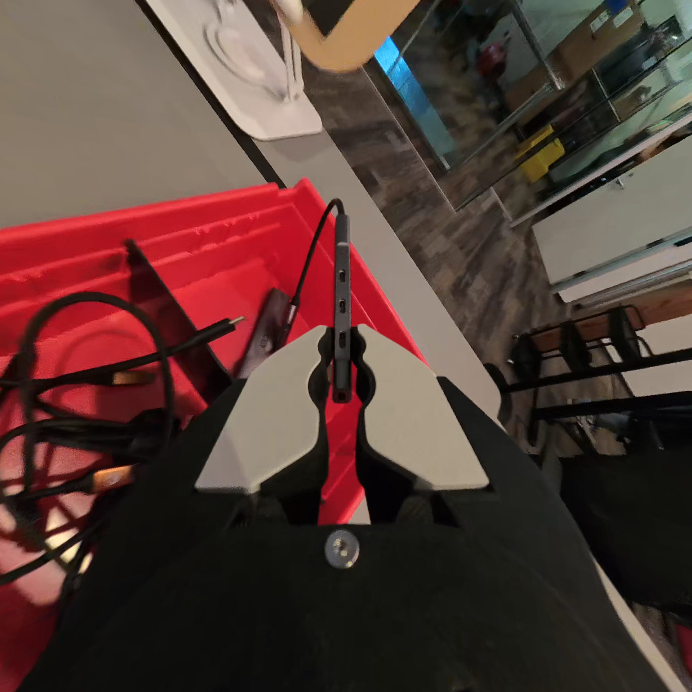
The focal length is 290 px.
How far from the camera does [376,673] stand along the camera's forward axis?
3.8 centimetres

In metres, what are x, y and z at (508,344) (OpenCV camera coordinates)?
(1.299, -0.013, 2.328)

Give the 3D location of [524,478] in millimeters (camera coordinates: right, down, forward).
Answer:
(40, 30, 66)

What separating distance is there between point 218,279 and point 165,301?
0.11 metres

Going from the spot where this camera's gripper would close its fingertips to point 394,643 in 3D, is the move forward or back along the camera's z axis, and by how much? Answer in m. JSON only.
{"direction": "back", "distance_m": 0.105}

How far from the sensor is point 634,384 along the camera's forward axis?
404.9cm

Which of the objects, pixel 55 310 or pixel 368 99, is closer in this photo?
pixel 55 310

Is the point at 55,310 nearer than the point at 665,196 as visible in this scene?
Yes

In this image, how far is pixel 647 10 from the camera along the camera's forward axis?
3541 mm

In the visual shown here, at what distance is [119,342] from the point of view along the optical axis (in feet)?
0.71

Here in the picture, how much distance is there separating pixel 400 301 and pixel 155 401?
33.9cm

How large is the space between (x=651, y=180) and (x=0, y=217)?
4650 millimetres

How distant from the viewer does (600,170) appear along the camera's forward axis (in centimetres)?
272.9

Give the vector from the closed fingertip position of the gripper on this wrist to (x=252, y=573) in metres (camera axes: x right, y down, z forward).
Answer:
(-0.014, 0.044, -0.098)

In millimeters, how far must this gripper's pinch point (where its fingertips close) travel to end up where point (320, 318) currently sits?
165

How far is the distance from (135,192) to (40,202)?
6.6 cm

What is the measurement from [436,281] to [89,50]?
1891mm

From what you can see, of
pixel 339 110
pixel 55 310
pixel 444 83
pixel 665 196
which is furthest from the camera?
pixel 444 83

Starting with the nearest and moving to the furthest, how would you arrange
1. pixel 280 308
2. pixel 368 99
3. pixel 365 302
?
pixel 365 302 < pixel 280 308 < pixel 368 99

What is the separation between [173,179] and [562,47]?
599.3cm

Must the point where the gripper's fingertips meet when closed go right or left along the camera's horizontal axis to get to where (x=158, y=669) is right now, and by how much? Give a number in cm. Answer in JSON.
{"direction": "left", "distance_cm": 2.3}

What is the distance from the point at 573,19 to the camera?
144.35 inches

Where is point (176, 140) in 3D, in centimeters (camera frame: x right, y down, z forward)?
(-17.3, -21.0, 29.6)

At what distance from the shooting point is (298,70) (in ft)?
1.19

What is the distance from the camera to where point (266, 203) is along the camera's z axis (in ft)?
0.76

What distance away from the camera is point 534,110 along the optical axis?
4.45 m

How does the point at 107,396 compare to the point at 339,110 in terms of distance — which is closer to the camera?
the point at 107,396
